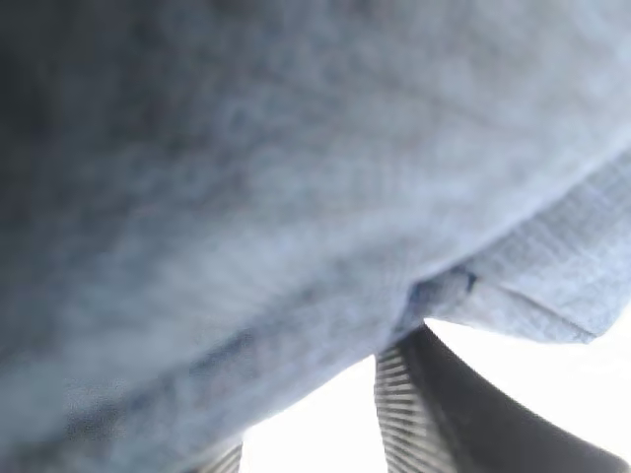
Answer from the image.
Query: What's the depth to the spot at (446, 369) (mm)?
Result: ~82 mm
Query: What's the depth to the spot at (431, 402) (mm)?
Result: ~74 mm
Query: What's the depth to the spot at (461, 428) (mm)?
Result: ~65 mm
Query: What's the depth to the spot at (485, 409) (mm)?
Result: ~70 mm
